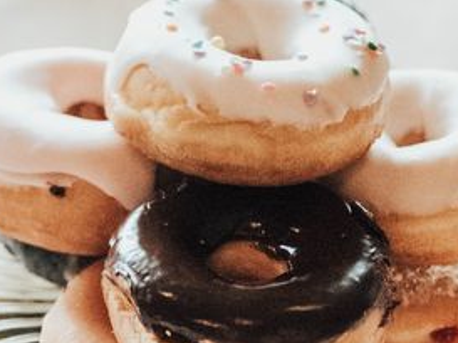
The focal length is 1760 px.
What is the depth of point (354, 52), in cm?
58.5
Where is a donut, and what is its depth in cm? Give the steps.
Location: (250, 290)
Endpoints: (103, 283), (388, 300)
Size in the image = √((388 - 103)² + (300 - 283)²) = 286 px
Actual size ≈ 9.0 cm
Distance = focal length · actual size / size in the image = 1760 · 9.0 / 286 = 55.4 cm
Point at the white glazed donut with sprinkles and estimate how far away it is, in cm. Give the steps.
Location: (247, 76)
Endpoints: (109, 69), (385, 83)
Size in the image = √((385 - 109)² + (83 - 69)²) = 276 px
Actual size ≈ 9.1 cm
Distance = focal length · actual size / size in the image = 1760 · 9.1 / 276 = 58.0 cm
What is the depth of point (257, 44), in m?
0.618
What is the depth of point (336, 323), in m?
0.545
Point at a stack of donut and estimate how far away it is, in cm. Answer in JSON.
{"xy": [249, 209], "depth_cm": 57.6}
